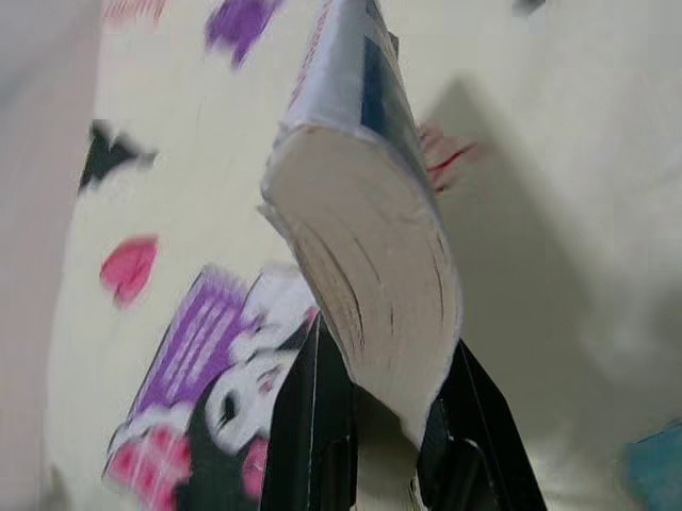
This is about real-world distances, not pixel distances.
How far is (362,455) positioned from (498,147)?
245mm

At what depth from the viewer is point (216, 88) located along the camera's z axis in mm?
473

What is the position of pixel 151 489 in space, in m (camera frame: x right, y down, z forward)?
(-0.136, 0.176, 0.313)

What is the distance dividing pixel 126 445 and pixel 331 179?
14.21 inches

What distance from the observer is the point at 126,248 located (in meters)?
0.433

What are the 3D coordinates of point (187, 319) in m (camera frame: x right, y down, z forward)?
(-0.123, 0.058, 0.349)

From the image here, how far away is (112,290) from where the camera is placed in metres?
0.419

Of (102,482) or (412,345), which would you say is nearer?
(412,345)

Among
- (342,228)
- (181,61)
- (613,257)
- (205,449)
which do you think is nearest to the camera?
(342,228)

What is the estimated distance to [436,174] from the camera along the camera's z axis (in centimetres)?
29.0

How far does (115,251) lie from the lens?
17.34 inches

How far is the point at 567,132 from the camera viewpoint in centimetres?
25.6

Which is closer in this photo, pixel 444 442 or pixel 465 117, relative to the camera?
pixel 444 442

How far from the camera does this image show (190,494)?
0.297m

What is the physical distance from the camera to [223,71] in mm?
480

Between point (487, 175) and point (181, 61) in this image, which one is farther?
point (181, 61)

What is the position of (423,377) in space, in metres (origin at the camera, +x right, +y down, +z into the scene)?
(0.014, 0.020, 0.068)

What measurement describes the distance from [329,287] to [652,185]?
23.6 centimetres

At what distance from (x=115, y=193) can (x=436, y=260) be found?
502 mm

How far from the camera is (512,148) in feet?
0.886

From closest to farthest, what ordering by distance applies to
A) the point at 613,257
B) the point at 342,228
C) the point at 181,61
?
the point at 342,228 → the point at 613,257 → the point at 181,61

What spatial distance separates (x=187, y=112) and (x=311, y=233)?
474 mm
